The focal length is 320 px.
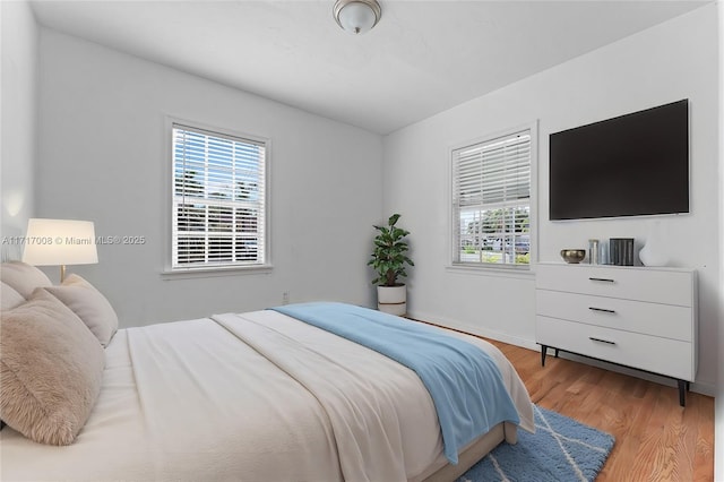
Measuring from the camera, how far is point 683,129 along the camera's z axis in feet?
7.68

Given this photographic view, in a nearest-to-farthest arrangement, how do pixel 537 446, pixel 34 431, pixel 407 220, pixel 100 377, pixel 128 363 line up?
pixel 34 431 → pixel 100 377 → pixel 128 363 → pixel 537 446 → pixel 407 220

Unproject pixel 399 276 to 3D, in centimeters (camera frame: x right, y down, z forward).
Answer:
(56, 53, 474)

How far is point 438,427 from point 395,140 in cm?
418

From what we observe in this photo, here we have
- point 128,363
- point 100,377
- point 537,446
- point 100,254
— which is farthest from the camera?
point 100,254

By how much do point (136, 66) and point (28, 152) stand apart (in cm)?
123

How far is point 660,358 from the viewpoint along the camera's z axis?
7.02 ft

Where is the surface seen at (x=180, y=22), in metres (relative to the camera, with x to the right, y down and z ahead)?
(-1.41, -1.70, 2.49)

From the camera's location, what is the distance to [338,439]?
0.95 metres

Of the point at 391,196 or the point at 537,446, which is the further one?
the point at 391,196

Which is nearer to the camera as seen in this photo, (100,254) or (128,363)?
(128,363)

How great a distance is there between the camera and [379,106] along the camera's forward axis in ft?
13.1

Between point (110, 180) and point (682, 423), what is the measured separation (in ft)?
14.8

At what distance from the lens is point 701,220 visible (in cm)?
228

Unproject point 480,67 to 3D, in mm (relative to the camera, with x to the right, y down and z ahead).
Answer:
(1133, -1664, 3080)

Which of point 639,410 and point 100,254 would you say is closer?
point 639,410

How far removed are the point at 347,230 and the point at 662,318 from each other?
3305 mm

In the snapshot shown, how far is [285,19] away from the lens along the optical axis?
2.43 metres

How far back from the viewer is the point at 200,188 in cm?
338

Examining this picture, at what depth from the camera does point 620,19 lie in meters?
2.44

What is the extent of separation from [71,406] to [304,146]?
12.0 feet

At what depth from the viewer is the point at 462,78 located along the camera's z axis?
3.29 meters

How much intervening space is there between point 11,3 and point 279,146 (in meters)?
2.29
